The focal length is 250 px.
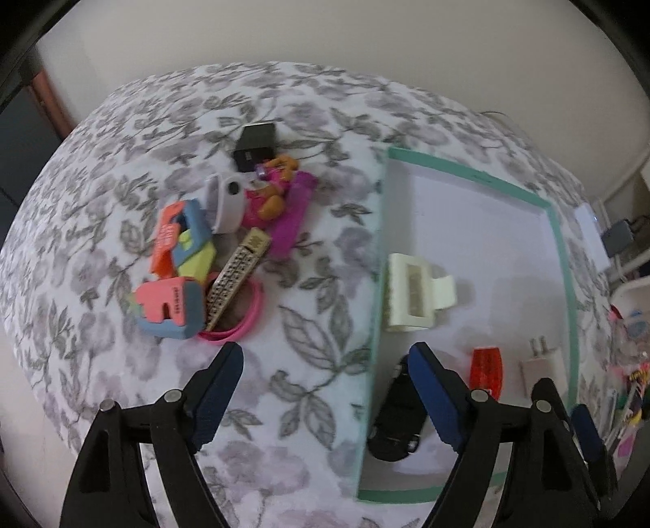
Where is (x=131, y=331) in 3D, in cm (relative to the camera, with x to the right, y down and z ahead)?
(-17.4, 4.7, 17.3)

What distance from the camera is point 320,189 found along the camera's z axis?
0.227 meters

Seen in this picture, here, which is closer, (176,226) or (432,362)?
(432,362)

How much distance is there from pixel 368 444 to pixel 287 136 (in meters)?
0.306

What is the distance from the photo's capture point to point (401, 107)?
0.287m

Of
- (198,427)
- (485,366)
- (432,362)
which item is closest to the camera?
(198,427)

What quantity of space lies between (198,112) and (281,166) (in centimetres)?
22.4

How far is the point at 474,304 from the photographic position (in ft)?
0.623

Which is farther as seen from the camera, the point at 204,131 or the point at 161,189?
the point at 204,131

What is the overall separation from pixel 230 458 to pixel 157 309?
12.4cm

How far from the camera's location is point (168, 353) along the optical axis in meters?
0.171

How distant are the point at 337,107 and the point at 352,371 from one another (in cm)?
31.7

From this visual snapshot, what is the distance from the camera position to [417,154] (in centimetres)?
21.2

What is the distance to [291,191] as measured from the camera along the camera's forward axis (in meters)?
0.203

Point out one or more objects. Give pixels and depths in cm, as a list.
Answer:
- black car [396, 418]: 13.3 cm

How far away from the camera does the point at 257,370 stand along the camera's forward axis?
0.171 m

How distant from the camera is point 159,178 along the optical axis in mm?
233

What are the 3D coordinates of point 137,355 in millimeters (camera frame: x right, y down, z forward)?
(-164, 67, 167)
